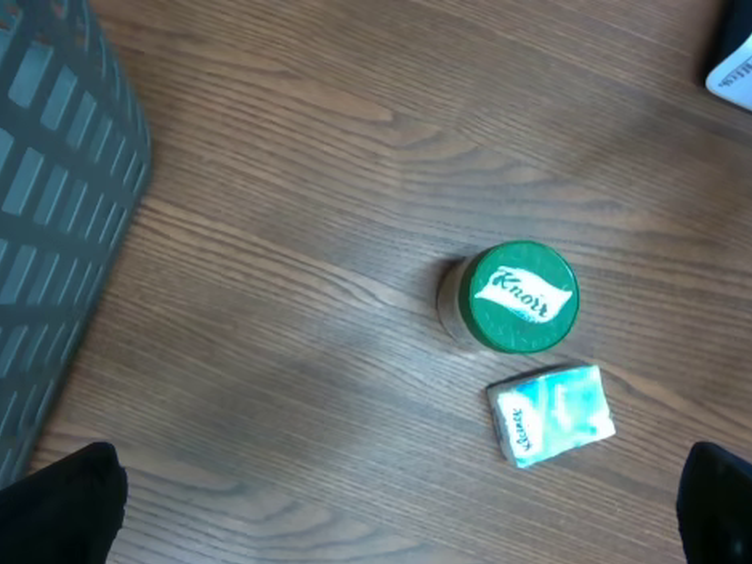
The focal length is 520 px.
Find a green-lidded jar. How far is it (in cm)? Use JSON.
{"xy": [509, 302], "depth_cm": 29.4}
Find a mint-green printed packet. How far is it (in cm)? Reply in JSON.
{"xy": [552, 410], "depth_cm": 35.0}
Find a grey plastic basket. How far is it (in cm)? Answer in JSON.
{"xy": [7, 136], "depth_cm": 17.9}
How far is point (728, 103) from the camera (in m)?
0.411
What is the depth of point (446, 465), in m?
0.369
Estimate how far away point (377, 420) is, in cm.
36.7
